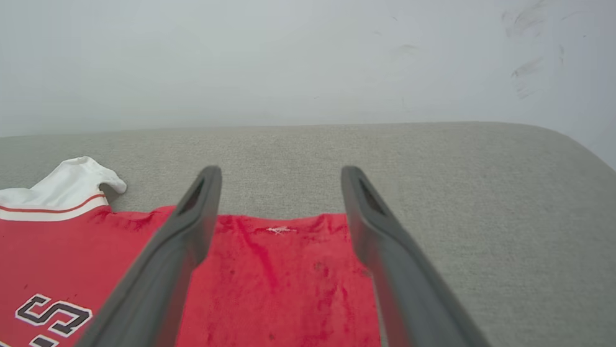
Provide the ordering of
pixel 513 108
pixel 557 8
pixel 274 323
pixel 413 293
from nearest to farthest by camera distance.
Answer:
pixel 413 293, pixel 274 323, pixel 557 8, pixel 513 108

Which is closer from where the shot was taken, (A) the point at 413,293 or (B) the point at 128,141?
(A) the point at 413,293

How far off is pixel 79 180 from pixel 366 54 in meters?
0.489

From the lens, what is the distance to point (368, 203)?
0.092 m

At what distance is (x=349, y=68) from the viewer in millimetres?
568

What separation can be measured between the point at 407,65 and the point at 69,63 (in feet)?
2.282

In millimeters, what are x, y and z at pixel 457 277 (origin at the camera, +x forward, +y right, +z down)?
(248, 114, 79)

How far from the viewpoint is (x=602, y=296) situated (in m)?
0.233

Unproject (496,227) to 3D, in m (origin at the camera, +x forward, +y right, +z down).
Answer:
(0.285, 0.165, 0.047)

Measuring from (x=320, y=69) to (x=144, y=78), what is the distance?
14.54 inches

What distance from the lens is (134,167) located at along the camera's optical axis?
0.384 meters

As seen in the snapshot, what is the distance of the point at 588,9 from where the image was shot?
1.606 feet

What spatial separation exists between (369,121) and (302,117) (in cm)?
13.5

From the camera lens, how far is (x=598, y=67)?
541 millimetres

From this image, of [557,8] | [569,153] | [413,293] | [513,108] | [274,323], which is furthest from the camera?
[513,108]

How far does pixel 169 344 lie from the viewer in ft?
0.215

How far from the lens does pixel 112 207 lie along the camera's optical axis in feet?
1.054

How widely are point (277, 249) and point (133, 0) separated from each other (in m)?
0.545

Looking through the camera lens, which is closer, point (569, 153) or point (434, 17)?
point (569, 153)

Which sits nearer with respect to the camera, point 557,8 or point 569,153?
point 569,153

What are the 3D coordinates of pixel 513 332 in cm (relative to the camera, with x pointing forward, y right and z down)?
(21.5, 13.6, 10.5)

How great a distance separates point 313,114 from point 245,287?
1.468ft

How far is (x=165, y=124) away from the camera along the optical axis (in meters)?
0.665
